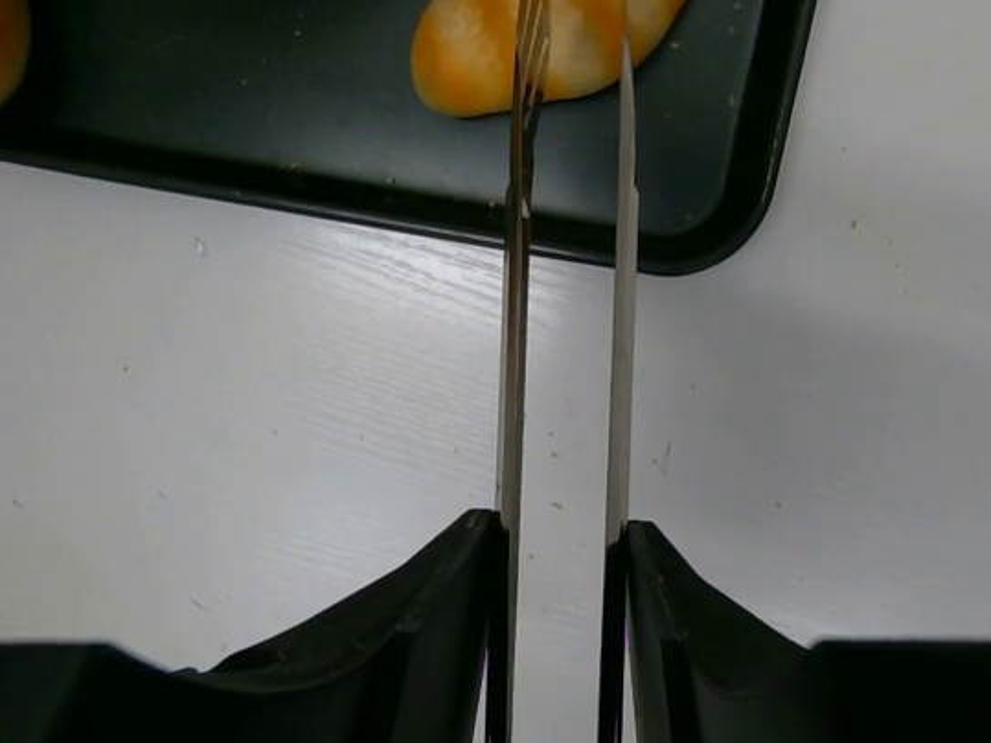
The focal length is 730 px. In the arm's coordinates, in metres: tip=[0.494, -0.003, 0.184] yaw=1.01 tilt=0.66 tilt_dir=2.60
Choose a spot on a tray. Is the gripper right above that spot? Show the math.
Tray: pixel (261, 102)
Where the gripper would land: (583, 400)
Error right in the picture ≈ -0.127 m
Error up in the picture ≈ 0.120 m
Picture right, in the arm's axes = (cos(yaw), sin(yaw)) = (cos(1.01), sin(1.01)) = (0.532, 0.847)
Picture up, in the arm's axes = (-sin(yaw), cos(yaw)) = (-0.847, 0.532)
Move = error right × picture right + error up × picture up = -0.127 × (0.532, 0.847) + 0.120 × (-0.847, 0.532) = (-0.169, -0.044) m
Target = tip + move = (0.494, -0.003) + (-0.169, -0.044) = (0.325, -0.047) m
Length of the move = √((-0.169)² + (-0.044)²) = 0.175 m
Lined up (within 0.02 m)? 0.175 ≥ 0.02, so no
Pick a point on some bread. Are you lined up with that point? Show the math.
Bread: pixel (462, 50)
Where the gripper would land: (583, 400)
Error right in the picture ≈ -0.042 m
Error up in the picture ≈ 0.129 m
Picture right, in the arm's axes = (cos(yaw), sin(yaw)) = (cos(1.01), sin(1.01)) = (0.532, 0.847)
Picture up, in the arm's axes = (-sin(yaw), cos(yaw)) = (-0.847, 0.532)
Move = error right × picture right + error up × picture up = -0.042 × (0.532, 0.847) + 0.129 × (-0.847, 0.532) = (-0.132, 0.033) m
Target = tip + move = (0.494, -0.003) + (-0.132, 0.033) = (0.362, 0.030) m
Length of the move = √((-0.132)² + 0.033²) = 0.136 m
Lined up (within 0.02 m)? 0.136 ≥ 0.02, so no
